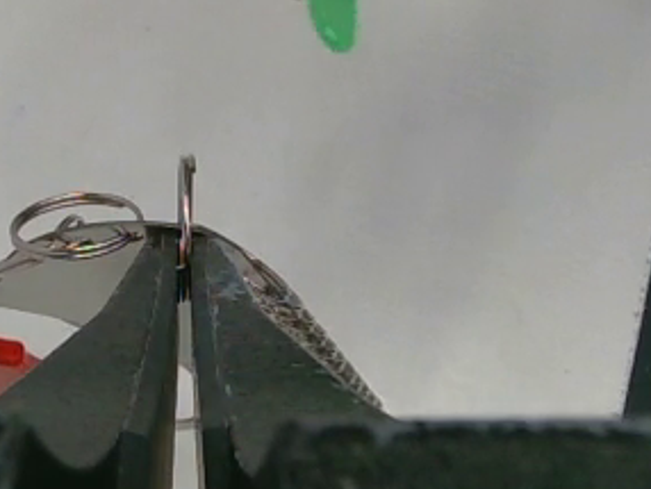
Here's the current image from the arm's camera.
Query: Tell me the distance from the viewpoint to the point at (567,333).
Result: About 397 mm from the camera.
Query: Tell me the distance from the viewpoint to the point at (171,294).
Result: About 119 mm from the camera.
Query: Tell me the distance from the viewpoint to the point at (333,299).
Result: About 395 mm from the camera.
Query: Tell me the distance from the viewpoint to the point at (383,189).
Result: About 418 mm from the camera.
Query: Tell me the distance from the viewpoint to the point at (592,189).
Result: About 423 mm from the camera.
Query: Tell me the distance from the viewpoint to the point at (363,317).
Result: About 393 mm from the camera.
